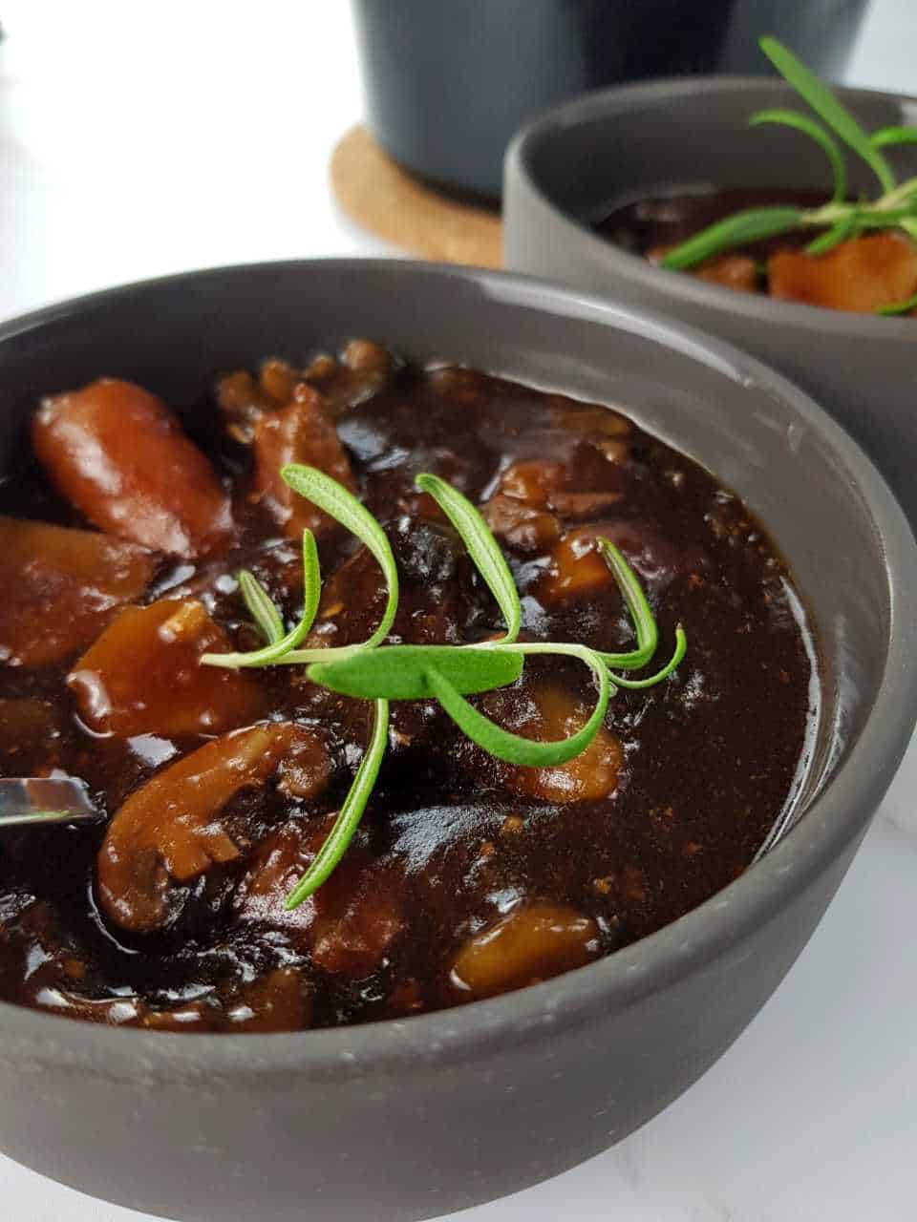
The mushroom slice at column 191, row 817 length (m)? 0.034 m
Tell me the distance from the camera to the green rosemary leaf at column 345, row 812. Report lengths in m. 0.252 m
longest dimension the green rosemary leaf at column 345, row 812
Report lengths in m. 0.029 m
